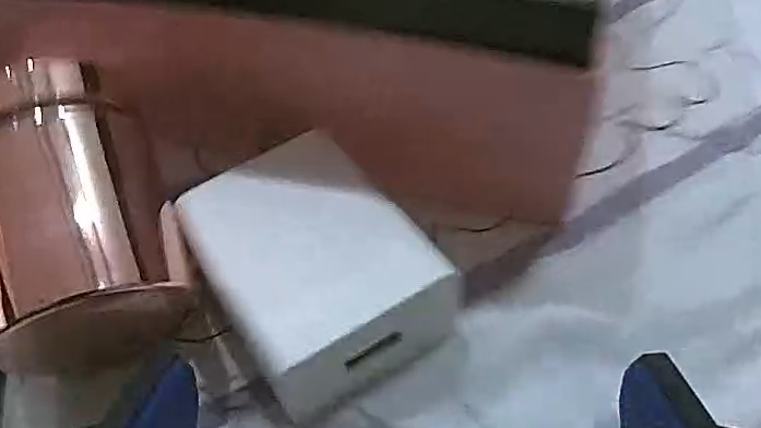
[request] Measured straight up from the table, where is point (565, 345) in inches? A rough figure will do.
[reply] It's 0 inches up.
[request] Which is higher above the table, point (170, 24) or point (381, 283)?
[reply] Point (170, 24) is higher.
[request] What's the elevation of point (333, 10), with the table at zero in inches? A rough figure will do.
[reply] It's 2 inches up.
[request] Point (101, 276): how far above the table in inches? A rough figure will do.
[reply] Its height is 1 inch.
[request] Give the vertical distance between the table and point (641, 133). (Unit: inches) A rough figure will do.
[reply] It's 0 inches up.
